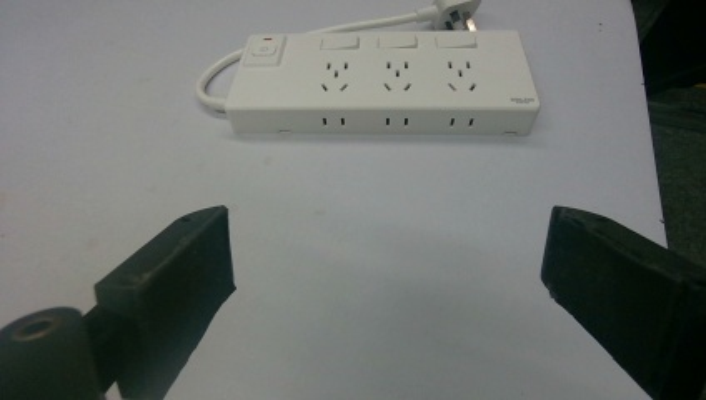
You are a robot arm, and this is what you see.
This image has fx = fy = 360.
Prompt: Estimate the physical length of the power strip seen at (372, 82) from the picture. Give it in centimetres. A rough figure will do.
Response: about 21 cm

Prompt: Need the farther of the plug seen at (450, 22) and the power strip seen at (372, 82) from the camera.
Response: the plug

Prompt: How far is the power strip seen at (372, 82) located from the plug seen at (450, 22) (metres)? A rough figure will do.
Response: about 0.11 m

